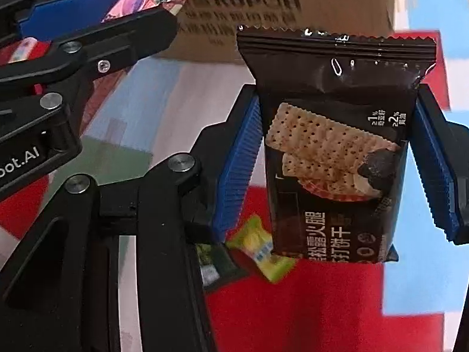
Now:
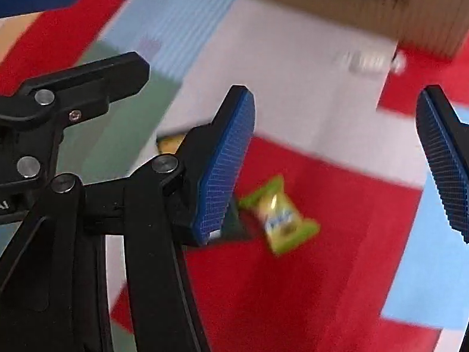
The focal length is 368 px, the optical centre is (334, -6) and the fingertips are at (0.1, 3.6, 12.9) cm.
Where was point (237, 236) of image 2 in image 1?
[232, 275]
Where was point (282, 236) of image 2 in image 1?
[272, 265]
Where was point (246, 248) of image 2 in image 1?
[243, 283]
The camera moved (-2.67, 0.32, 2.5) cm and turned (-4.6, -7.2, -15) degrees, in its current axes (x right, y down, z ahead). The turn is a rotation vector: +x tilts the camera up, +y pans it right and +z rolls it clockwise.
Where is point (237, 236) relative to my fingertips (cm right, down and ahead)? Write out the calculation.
Match in image 1: (232, 275)
Lens distortion: too large to triangulate
Depth by eye: about 17.7 cm
Right of the camera: about -5.8 cm
Down from the camera: about 14.3 cm
Offset = (right, down, depth) - fingertips = (-5.8, 14.3, 17.7) - (0.1, 3.6, 12.9) = (-5.9, 10.7, 4.8) cm
Is that point where the fingertips would close? no
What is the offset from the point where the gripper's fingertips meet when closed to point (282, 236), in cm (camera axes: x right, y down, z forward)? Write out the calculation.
Match in image 1: (272, 265)
Lens distortion: too large to triangulate
Depth by eye: about 17.9 cm
Right of the camera: about -3.0 cm
Down from the camera: about 14.1 cm
Offset = (right, down, depth) - fingertips = (-3.0, 14.1, 17.9) - (0.1, 3.6, 12.9) = (-3.1, 10.5, 5.0) cm
Is that point where the fingertips would close? no
